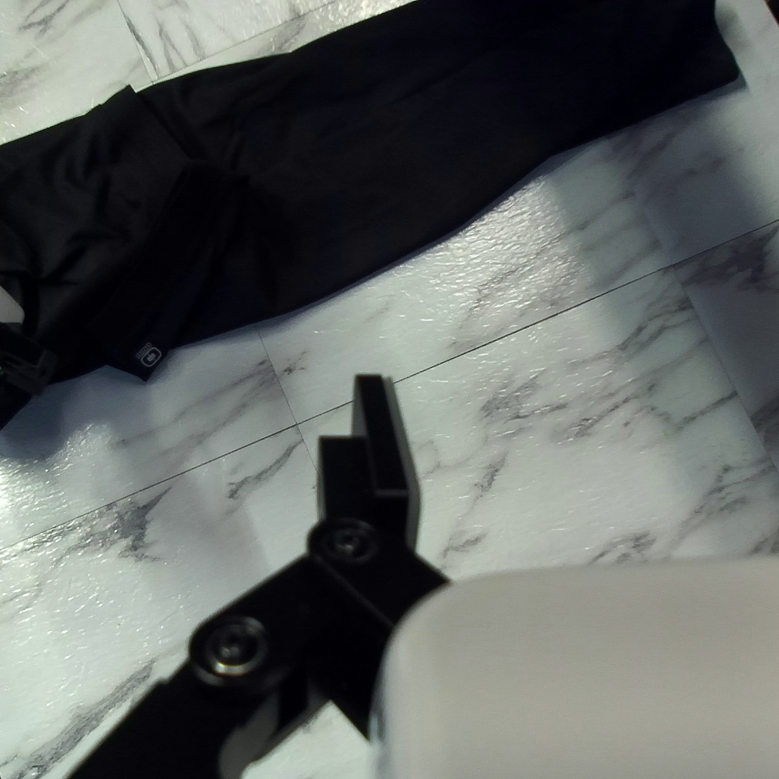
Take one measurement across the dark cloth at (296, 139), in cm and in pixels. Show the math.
Actual size ~ 19.4 cm
Opposite edges: (272, 57), (340, 288)
Apparent size = sqrt((340 - 272)**2 + (288 - 57)**2) = 241 px
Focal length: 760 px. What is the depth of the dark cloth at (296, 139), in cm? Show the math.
Distance from the camera = focal length * actual size / apparent size = 760 * 19.4 / 241 = 61.2 cm
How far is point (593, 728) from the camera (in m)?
0.064
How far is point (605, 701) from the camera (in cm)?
6.6
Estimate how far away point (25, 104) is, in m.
0.629
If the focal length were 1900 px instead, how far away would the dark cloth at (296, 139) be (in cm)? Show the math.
Distance from the camera = focal length * actual size / apparent size = 1900 * 19.4 / 241 = 152.9 cm
